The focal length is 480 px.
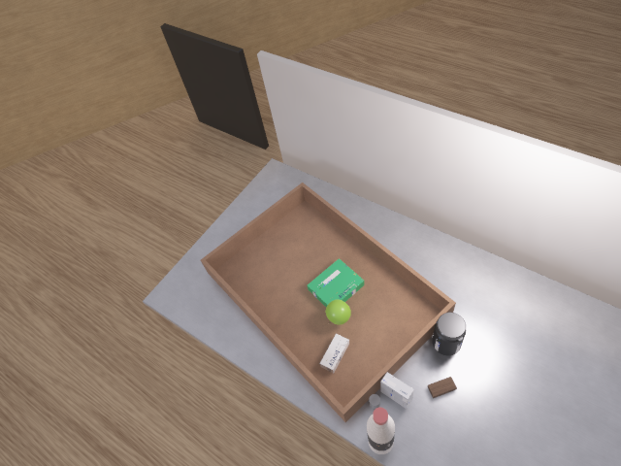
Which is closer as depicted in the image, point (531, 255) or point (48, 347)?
point (531, 255)

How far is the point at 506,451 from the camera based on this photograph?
3.591 feet

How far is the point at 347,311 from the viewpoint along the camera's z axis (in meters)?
1.265

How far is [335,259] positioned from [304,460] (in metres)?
0.931

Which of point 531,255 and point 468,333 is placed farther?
point 531,255

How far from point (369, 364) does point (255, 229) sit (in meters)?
0.532

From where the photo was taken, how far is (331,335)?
4.273 feet

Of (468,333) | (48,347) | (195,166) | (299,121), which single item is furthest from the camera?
(195,166)

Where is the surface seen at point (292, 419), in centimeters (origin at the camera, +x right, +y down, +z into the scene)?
(-7.4, 76.5, 198.1)

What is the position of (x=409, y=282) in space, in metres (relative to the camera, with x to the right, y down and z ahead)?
(0.278, 0.140, 1.350)

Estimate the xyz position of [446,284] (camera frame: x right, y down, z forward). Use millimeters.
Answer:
(380, 145, 1349)

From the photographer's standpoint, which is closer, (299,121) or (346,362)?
(346,362)

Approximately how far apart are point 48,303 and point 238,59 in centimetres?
155.7

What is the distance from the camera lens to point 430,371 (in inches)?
47.97

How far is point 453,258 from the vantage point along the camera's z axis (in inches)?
54.85

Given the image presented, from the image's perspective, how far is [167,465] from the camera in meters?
1.939

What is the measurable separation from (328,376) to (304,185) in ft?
1.937

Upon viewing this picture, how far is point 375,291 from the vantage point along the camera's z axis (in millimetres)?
1361

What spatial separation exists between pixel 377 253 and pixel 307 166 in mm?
498

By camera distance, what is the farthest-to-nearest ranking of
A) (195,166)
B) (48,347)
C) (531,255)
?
(195,166) > (48,347) > (531,255)

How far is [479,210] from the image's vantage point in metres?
1.375

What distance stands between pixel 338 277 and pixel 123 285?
1505 mm

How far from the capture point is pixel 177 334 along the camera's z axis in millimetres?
2266
